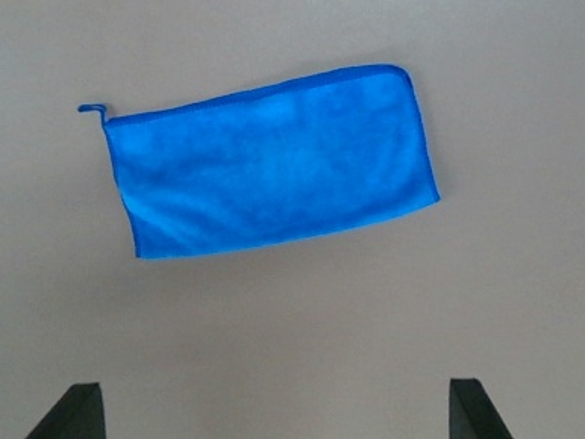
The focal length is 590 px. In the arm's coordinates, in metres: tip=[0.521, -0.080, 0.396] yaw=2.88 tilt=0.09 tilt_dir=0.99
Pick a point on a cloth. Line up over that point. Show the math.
Cloth: pixel (317, 153)
Spot straight below the gripper: (312, 154)
Error right in the picture: about 0.005 m
Error up in the picture: about 0.001 m
Picture right, in the arm's axes = (cos(yaw), sin(yaw)) = (cos(2.88), sin(2.88)) = (-0.966, 0.259)
Picture up, in the arm's axes = (-sin(yaw), cos(yaw)) = (-0.259, -0.966)
Move = error right * picture right + error up * picture up = 0.005 * (-0.966, 0.259) + 0.001 * (-0.259, -0.966) = (-0.005, 0.000) m
Goal = tip + move = (0.521, -0.080) + (-0.005, 0.000) = (0.516, -0.080) m
Length of the move = sqrt((-0.005)^2 + 0.000^2) = 0.005 m
Already lined up (within 0.02 m)? 0.005 < 0.02, so yes
